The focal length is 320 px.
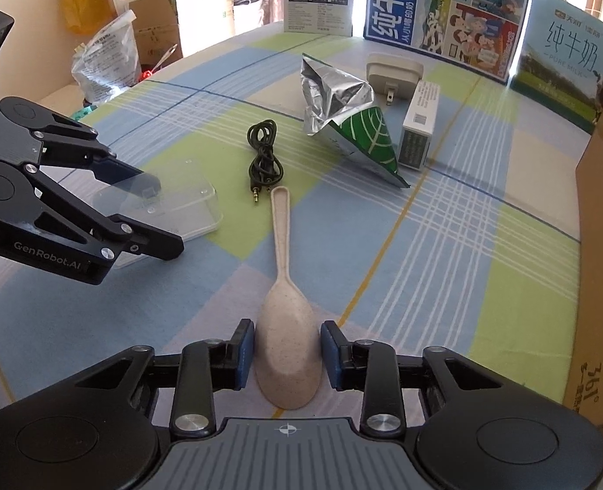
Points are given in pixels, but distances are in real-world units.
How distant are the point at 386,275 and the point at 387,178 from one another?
90 millimetres

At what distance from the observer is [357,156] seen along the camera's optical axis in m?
0.240

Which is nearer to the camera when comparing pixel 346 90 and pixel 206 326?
pixel 206 326

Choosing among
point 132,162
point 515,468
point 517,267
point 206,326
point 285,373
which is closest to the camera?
point 515,468

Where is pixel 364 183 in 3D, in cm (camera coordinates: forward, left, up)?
(25.7, -5.1, 4.9)

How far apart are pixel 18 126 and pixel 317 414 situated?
0.227m

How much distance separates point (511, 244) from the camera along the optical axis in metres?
0.218

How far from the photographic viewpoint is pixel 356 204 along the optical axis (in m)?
0.239

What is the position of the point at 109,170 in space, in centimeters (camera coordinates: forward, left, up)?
(19.6, 13.3, 5.2)

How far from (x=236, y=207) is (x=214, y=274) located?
0.059 meters

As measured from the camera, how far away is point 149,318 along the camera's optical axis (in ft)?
0.569

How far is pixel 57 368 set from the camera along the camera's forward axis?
0.146m

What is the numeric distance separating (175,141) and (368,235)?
0.675ft

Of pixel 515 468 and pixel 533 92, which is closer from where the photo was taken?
pixel 515 468

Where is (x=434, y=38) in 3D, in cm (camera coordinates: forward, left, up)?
(45.5, -23.5, 35.7)

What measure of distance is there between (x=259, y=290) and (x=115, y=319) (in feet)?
0.298

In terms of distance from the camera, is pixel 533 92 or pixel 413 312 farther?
pixel 533 92

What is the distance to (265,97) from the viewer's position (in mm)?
350

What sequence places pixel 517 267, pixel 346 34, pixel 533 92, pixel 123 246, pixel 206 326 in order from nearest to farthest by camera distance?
pixel 123 246 → pixel 206 326 → pixel 517 267 → pixel 533 92 → pixel 346 34

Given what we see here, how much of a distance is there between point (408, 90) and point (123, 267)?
0.332 metres

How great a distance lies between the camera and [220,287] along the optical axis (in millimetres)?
189

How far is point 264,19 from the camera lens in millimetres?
1345

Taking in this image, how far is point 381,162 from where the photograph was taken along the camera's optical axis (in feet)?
0.780
